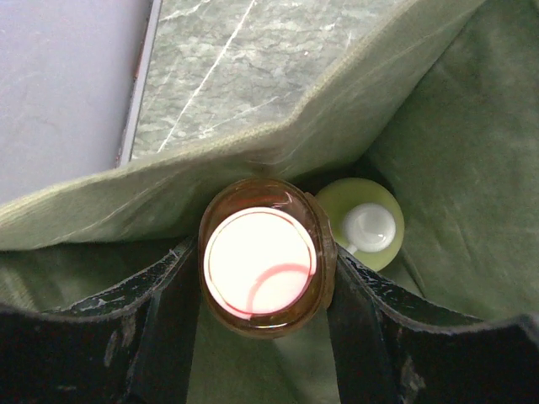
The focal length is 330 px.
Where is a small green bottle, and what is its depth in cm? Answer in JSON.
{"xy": [364, 212], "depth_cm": 19.4}
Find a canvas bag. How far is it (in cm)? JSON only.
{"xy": [433, 96], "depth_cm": 16.8}
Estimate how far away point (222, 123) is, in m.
0.381
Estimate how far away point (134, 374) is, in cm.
6.8
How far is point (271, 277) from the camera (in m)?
0.117
